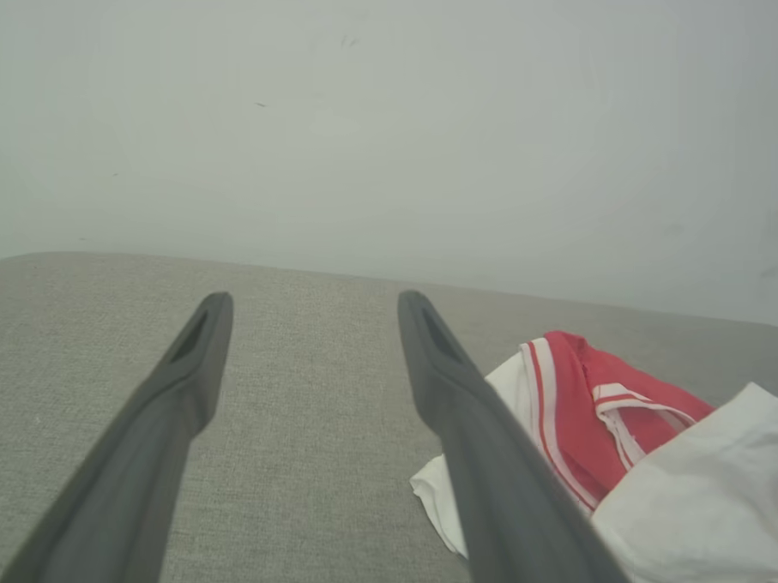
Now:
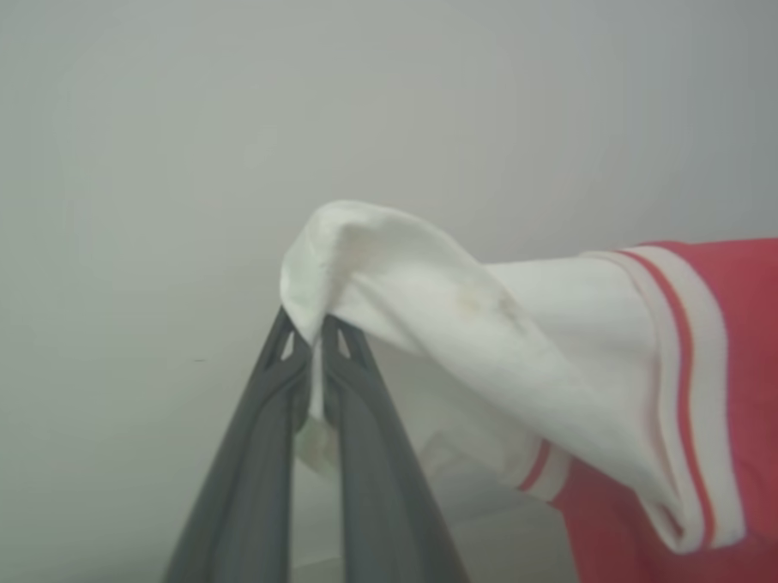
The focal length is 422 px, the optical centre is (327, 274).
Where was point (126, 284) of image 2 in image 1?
[206, 23]
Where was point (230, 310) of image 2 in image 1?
[275, 65]
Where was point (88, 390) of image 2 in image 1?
[159, 106]
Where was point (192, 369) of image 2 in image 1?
[237, 108]
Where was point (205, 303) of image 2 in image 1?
[259, 54]
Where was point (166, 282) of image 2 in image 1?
[235, 29]
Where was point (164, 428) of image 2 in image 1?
[206, 153]
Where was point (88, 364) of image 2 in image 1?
[164, 84]
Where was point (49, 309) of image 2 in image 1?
[147, 30]
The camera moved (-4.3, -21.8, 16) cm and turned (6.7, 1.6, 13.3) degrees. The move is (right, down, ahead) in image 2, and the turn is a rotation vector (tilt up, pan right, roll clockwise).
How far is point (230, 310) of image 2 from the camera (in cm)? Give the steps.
Same point in image 1: (275, 65)
Lens distortion: small
Without the rotation = (275, 65) rotated by (-6.7, -1.6, -13.3) degrees = (227, 140)
Disparity in y = 140 - 310 = -170 px
Pixels from centre = 140 - 274 = -134 px
Depth = (focal length * move down - pixels from centre * move ahead) / disparity = (422 * (-21.8) - (-134) * 16) / (-170) = (-9199.6 - (-2144)) / (-170) = -7055.6 / (-170) = 41.5 cm
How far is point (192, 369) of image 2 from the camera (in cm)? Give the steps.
Same point in image 1: (237, 108)
Lens distortion: small
Without the rotation = (237, 108) rotated by (-6.7, -1.6, -13.3) degrees = (199, 187)
Disparity in y = 187 - 369 = -182 px
Pixels from centre = 187 - 274 = -87 px
Depth = (focal length * move down - pixels from centre * move ahead) / disparity = (422 * (-21.8) - (-87) * 16) / (-182) = (-9199.6 - (-1392)) / (-182) = -7807.6 / (-182) = 42.9 cm
